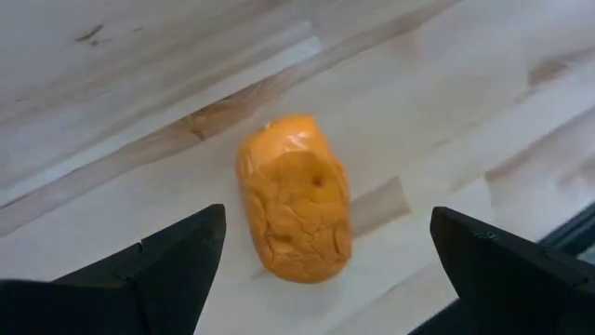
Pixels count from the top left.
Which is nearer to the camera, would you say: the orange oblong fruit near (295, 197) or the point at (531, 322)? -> point at (531, 322)
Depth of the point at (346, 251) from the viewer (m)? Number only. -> 0.157
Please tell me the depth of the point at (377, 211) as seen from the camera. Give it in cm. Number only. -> 21.1
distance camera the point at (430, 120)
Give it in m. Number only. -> 0.205
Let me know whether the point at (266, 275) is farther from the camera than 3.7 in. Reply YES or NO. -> YES
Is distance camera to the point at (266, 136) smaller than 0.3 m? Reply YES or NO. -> YES
